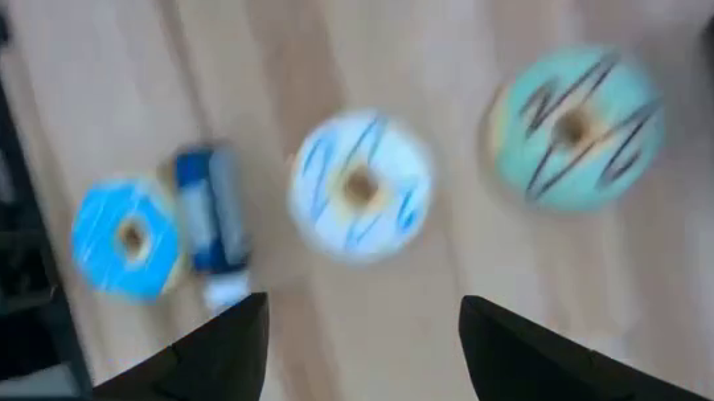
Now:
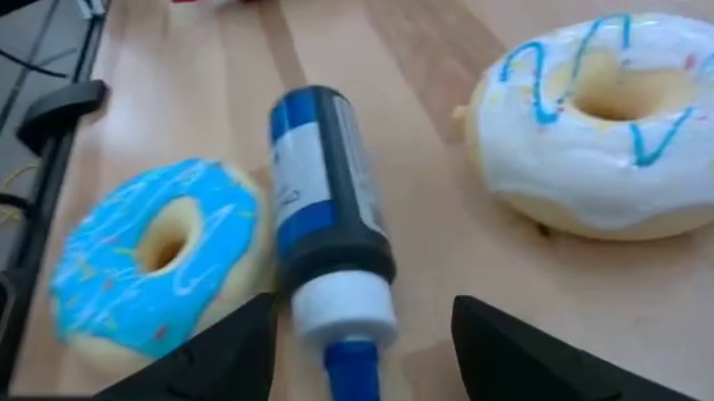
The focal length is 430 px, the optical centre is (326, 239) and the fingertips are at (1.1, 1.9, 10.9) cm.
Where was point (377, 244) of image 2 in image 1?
[240, 261]
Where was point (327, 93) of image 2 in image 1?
[210, 154]
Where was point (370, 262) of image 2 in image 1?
[237, 267]
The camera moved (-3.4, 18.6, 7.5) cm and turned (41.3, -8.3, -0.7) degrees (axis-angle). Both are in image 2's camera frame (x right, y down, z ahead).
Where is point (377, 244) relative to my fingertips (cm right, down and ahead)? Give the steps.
Same point in image 1: (240, 261)
Lens distortion: small
Without the rotation = (240, 261) rotated by (-41.3, 8.3, 0.7) degrees = (283, 651)
Parallax in y = 651 - 244 = 407 px
Pixels from centre = 651 - 239 = 412 px
Depth = (focal length × move down - pixels from centre × move ahead) / parallax = (430 × 18.6 - 412 × 7.5) / 407 = (7998 - 3090) / 407 = 4908 / 407 = 12.1 cm
Right of the camera = (x - centre x) × depth / focal length = (377 - 326) × 12.1 / 430 = 1.4 cm
Down from the camera = (y - centre y) × depth / focal length = (244 - 239) × 12.1 / 430 = 0.1 cm
Offset = (right, down, depth) - fingertips = (1.4, 0.1, 12.1) - (1.1, 1.9, 10.9) = (0.3, -1.8, 1.2) cm
Between the fingers? no
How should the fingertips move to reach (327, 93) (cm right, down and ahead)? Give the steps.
Same point in image 1: (210, 154)
Lens distortion: small
Without the rotation = (210, 154) rotated by (-41.3, 8.3, 0.7) degrees = (266, 485)
Parallax in y = 485 - 93 = 392 px
Pixels from centre = 485 - 239 = 246 px
Depth = (focal length × move down - pixels from centre × move ahead) / parallax = (430 × 18.6 - 246 × 7.5) / 392 = (7998 - 1845) / 392 = 6153 / 392 = 15.7 cm
Right of the camera = (x - centre x) × depth / focal length = (327 - 326) × 15.7 / 430 = 0.0 cm
Down from the camera = (y - centre y) × depth / focal length = (93 - 239) × 15.7 / 430 = -5.3 cm
Offset = (right, down, depth) - fingertips = (0.0, -5.3, 15.7) - (1.1, 1.9, 10.9) = (-1.1, -7.2, 4.8) cm
Between the fingers? no
